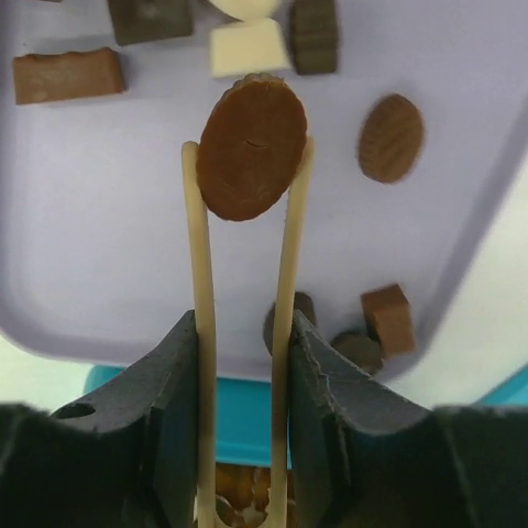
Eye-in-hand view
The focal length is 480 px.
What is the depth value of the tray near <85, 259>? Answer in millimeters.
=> 213
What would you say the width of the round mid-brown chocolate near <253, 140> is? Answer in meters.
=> 0.024
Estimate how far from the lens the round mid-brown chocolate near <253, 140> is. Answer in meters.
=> 0.108
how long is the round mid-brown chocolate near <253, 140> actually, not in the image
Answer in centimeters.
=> 3.5
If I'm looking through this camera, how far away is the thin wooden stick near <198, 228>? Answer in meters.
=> 0.123
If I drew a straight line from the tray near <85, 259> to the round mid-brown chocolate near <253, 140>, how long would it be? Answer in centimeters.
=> 13.2
